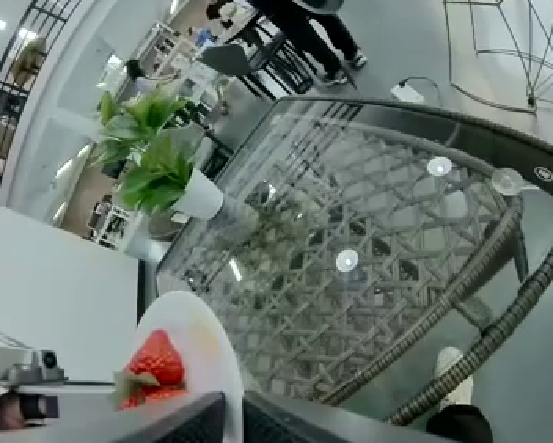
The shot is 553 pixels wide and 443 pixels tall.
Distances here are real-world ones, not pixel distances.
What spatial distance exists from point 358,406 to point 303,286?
0.155m

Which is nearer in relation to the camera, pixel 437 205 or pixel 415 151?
pixel 437 205

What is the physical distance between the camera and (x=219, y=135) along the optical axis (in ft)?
9.752

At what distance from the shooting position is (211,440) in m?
0.071

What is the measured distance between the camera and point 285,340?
27.1cm

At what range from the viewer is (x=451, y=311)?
0.178 meters

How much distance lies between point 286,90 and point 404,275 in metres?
2.180

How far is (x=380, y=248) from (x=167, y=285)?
527mm

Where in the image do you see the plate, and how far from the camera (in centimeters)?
(208, 355), 10.3 centimeters

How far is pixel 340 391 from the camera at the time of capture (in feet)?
0.638

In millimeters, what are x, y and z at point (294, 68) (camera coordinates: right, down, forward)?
(181, -1304, 1968)

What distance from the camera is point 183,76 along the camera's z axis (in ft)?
11.329

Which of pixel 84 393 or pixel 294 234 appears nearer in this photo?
pixel 84 393

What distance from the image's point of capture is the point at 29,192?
3.080 m

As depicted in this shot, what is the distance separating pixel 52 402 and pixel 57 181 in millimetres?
5221

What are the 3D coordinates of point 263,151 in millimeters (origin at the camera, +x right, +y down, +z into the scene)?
(-28, -159, 551)

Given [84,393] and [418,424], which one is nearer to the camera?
[84,393]

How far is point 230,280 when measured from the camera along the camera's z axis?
16.05 inches
